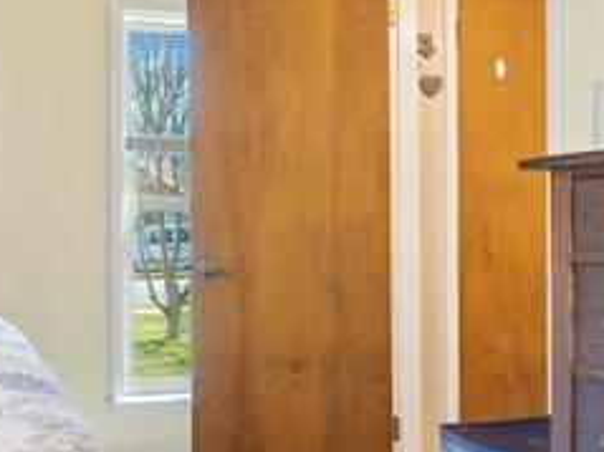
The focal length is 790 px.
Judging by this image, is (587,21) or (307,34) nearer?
(587,21)

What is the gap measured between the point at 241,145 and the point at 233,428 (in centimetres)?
103

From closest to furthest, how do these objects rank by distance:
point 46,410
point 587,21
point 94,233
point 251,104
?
point 46,410
point 587,21
point 251,104
point 94,233

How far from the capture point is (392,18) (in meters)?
3.12

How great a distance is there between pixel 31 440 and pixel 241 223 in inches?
78.6

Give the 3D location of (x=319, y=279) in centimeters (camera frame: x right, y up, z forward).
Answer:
(5, -19, 294)

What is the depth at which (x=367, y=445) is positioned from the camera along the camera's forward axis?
2944 millimetres

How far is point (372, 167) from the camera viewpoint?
299 centimetres

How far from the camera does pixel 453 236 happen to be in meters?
3.26

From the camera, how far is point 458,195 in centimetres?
333

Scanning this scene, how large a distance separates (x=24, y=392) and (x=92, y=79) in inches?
98.3

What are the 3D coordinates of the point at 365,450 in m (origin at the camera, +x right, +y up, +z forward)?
(0.21, -0.81, 2.94)

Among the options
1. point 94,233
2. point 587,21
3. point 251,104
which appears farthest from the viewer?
point 94,233

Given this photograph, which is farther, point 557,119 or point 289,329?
point 289,329

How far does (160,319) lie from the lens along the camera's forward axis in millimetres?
3696

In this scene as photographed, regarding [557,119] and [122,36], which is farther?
[122,36]

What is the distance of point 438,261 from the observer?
3.26 metres

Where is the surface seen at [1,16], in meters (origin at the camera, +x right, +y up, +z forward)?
(-1.31, 0.92, 3.27)

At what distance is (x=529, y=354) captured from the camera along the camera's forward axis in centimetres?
353

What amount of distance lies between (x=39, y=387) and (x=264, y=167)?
1771mm

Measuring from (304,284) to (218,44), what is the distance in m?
0.93

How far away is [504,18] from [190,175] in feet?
4.83

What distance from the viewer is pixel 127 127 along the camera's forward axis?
140 inches
